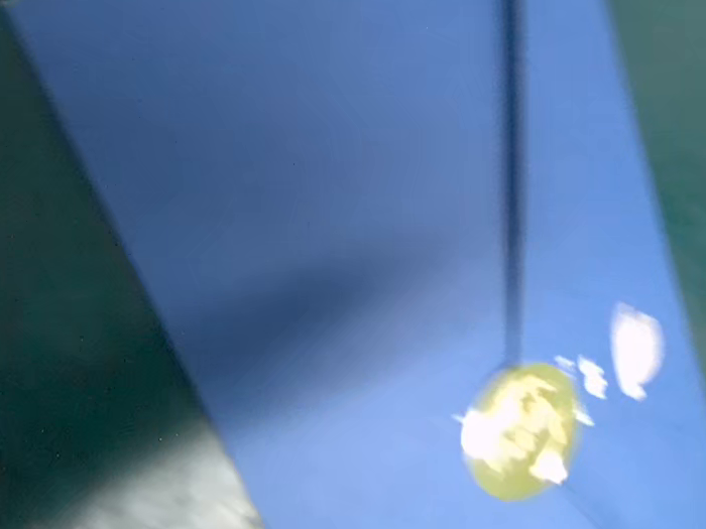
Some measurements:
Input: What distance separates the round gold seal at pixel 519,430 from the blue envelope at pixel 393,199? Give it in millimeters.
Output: approx 60 mm
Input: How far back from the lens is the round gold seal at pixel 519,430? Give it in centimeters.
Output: Close to 15.6 cm.
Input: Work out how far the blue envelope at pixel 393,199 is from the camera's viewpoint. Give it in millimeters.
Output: Close to 138 mm.
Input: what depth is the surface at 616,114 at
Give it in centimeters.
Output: I'd say 15.3 cm.
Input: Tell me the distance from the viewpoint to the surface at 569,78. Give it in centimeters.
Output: Roughly 14.7 cm from the viewpoint.
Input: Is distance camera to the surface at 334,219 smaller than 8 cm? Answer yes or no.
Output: no
